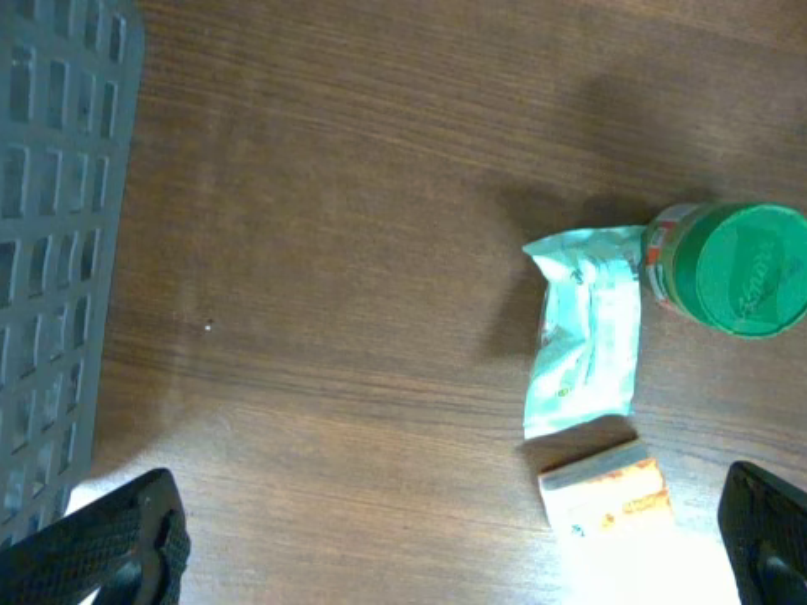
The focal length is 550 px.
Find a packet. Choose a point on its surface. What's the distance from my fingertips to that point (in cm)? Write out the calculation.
Where the fingertips would meet: pixel (450, 497), depth ≈ 9.5 cm
Packet: pixel (585, 259), depth ≈ 29.7 cm
Forward = object depth - fingertip depth = 29.7 - 9.5 = 20.2 cm
Right of the fingertips ≈ 7.1 cm
Down from the fingertips ≈ -5.8 cm
Straight-line distance = √(forward² + right² + down²) = √(20.2² + 7.1² + (-5.8)²) = 22.2 cm
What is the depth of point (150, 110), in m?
0.318
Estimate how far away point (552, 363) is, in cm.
31.6
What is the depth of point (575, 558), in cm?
38.2
